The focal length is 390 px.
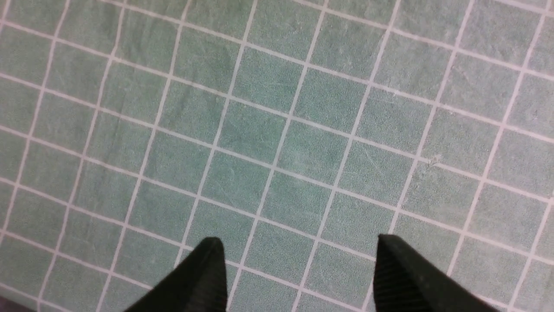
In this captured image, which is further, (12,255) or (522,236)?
(12,255)

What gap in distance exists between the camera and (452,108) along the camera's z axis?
28.4 cm

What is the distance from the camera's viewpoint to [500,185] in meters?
0.284

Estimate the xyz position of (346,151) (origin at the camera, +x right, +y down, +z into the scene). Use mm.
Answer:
(46, -9, 293)

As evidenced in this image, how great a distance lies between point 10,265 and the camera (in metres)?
0.323

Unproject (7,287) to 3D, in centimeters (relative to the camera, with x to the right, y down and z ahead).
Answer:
(-23.0, 10.3, 32.4)

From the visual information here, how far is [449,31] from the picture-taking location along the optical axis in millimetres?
282

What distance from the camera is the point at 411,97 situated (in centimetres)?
28.7

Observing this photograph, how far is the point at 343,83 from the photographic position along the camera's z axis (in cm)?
29.1

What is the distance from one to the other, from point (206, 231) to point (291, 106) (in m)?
0.117

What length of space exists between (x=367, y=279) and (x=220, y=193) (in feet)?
0.423

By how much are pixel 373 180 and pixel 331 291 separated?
0.090 meters

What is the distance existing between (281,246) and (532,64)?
223mm

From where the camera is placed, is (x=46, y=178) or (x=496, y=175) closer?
(x=496, y=175)

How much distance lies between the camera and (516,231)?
0.932 ft

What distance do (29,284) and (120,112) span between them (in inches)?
6.39

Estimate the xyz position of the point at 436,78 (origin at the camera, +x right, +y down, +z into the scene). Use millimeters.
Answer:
(109, -61, 284)

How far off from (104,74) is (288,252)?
0.198 meters

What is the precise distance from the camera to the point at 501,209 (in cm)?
28.4

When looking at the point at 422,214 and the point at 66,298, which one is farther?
the point at 66,298

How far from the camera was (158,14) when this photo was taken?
11.82 inches
